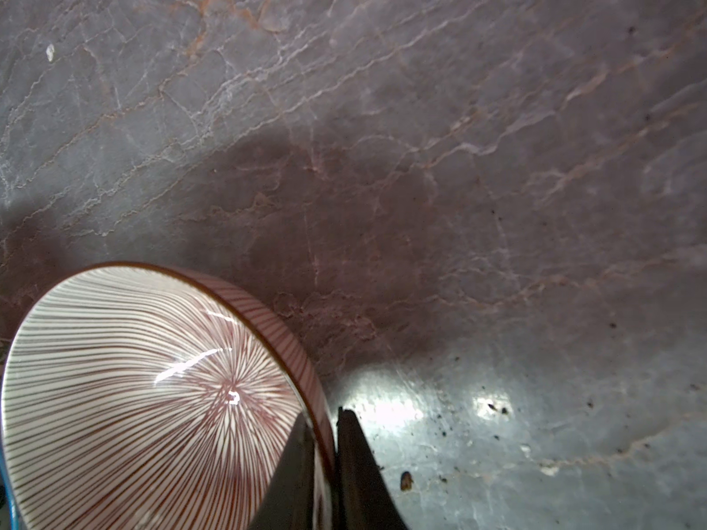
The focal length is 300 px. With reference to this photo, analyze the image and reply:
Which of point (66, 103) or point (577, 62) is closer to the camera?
point (577, 62)

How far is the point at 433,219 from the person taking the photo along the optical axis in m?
0.118

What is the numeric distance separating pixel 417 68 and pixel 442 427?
0.429ft

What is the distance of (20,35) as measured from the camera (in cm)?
13.8

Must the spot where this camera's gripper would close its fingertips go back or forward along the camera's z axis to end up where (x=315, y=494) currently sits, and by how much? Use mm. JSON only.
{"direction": "back", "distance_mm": 23}

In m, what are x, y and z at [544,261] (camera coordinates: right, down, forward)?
(0.067, -0.001, 0.114)

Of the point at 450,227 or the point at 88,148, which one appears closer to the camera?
the point at 450,227

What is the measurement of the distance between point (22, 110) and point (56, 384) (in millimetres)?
148

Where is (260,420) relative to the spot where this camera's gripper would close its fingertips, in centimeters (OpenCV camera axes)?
(-2.9, 1.1, 2.5)

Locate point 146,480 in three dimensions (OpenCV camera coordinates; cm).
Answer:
(-8.1, 7.8, 10.8)

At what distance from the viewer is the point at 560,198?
0.112m

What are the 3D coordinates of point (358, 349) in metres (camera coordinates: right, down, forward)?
(0.001, 0.033, 0.128)

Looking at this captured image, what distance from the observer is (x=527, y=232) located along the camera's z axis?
0.114m

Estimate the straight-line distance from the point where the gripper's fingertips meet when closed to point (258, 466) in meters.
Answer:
0.045

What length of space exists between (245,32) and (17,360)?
0.144 metres

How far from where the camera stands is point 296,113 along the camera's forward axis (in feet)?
0.399

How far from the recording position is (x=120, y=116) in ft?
0.439

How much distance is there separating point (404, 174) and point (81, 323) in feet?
0.426

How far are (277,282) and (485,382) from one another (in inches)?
3.62

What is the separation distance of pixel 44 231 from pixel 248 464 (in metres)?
0.163

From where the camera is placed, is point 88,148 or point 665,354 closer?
point 665,354

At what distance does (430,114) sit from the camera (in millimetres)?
115

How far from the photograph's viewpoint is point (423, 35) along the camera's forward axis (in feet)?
0.367

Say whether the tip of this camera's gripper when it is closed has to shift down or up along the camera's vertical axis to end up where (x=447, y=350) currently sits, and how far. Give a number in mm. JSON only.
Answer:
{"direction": "up", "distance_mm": 18}

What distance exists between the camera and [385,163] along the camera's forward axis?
119 mm
